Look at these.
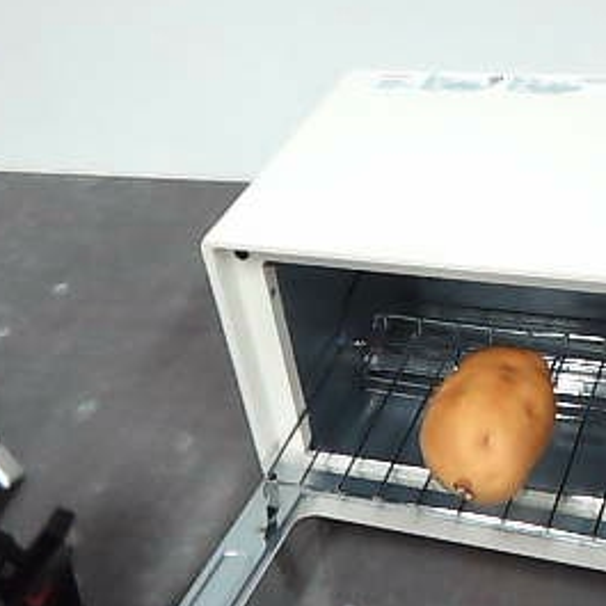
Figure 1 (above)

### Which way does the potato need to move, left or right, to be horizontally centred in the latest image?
left

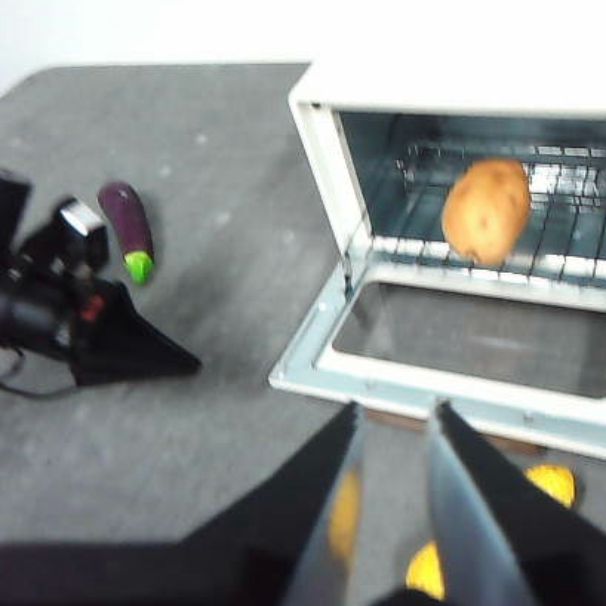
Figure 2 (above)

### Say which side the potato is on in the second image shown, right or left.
right

